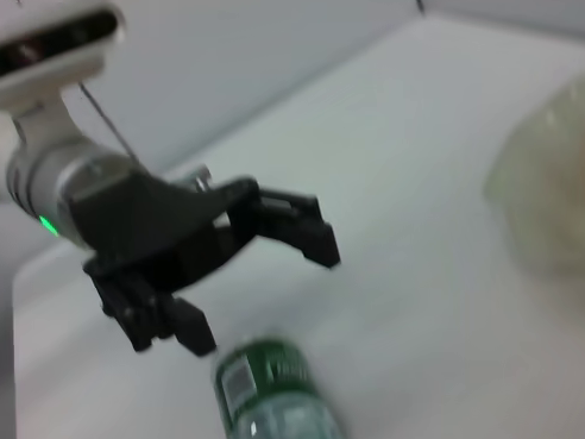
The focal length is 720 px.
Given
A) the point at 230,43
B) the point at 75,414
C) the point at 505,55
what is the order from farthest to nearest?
1. the point at 230,43
2. the point at 505,55
3. the point at 75,414

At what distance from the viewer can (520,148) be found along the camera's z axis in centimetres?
47.2

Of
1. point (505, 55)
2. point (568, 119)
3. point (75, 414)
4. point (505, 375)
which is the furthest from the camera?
point (505, 55)

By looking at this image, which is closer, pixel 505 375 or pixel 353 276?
pixel 505 375

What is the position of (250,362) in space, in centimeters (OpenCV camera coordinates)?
(-2.4, 8.2, 41.6)

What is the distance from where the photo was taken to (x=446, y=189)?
57.1cm

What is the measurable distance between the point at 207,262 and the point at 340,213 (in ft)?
0.921

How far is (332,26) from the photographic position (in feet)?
2.867

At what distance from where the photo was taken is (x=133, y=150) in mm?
862

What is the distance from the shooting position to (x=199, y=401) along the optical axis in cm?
50.9

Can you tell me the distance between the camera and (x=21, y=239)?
85.8 cm

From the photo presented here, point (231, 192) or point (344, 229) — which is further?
point (344, 229)

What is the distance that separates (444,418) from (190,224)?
0.178 m

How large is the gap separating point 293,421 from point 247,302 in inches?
8.17

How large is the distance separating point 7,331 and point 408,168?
56.0cm

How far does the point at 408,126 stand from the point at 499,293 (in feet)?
0.876

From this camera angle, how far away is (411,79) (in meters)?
0.761

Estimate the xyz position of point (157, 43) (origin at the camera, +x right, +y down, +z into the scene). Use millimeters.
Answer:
(-153, -200, 820)

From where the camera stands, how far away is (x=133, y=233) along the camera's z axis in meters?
0.343

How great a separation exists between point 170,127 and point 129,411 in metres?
0.417

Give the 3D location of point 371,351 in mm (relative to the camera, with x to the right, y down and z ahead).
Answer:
(51, 85, 466)

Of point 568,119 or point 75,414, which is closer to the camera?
point 568,119

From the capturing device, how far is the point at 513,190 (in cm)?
45.1
